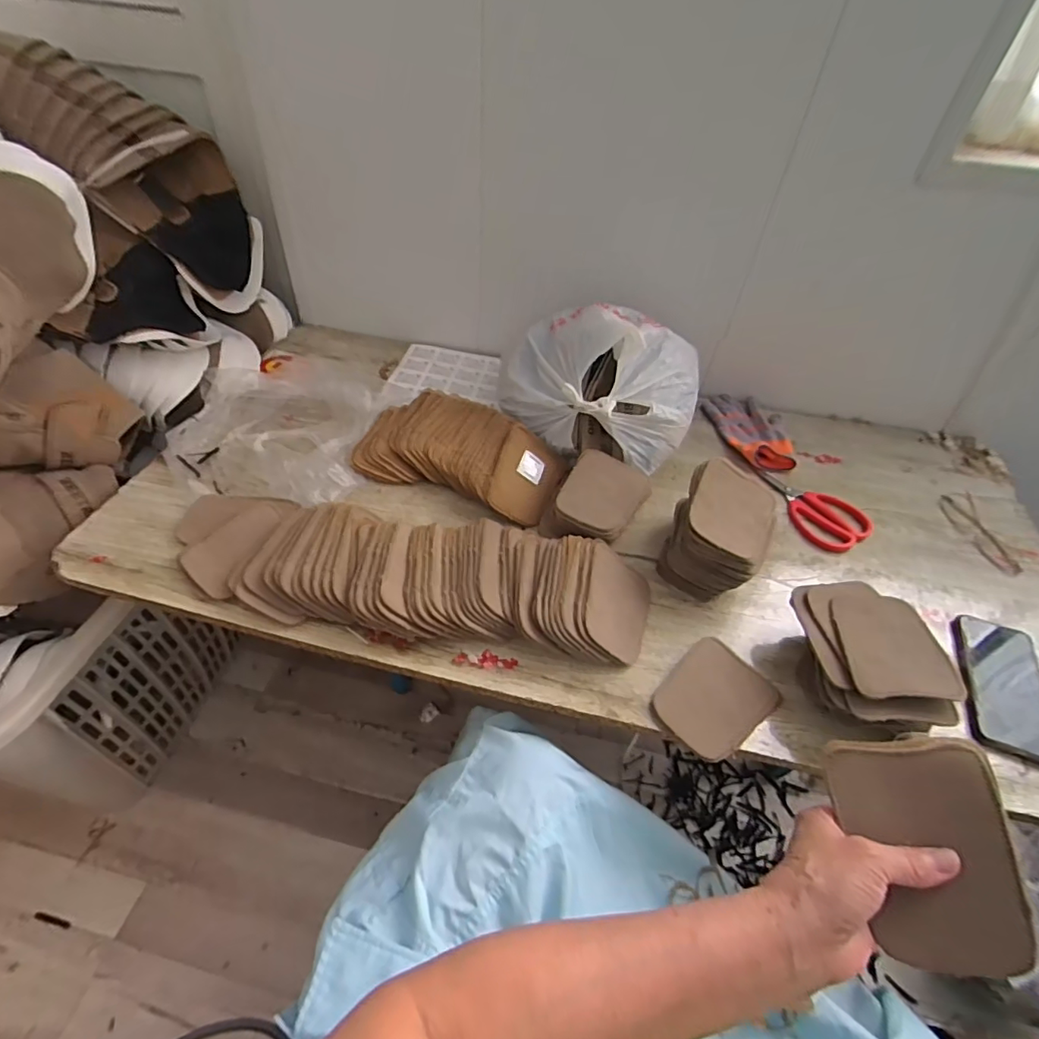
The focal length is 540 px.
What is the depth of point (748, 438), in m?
0.83
